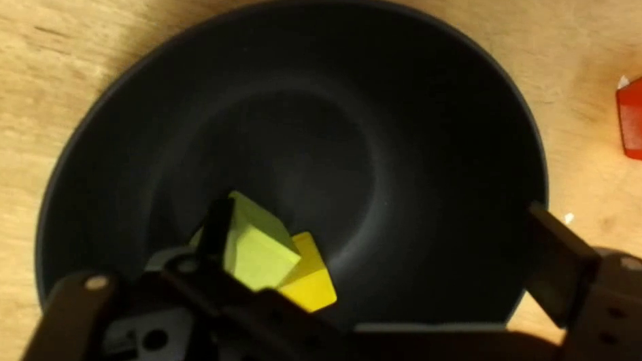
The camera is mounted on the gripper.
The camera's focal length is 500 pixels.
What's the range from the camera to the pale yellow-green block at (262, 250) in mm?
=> Approximately 195 millimetres.
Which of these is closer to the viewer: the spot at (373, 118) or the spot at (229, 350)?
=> The spot at (229, 350).
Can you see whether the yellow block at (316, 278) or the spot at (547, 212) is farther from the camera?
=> The yellow block at (316, 278).
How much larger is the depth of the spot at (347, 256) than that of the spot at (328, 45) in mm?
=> Approximately 70 millimetres.
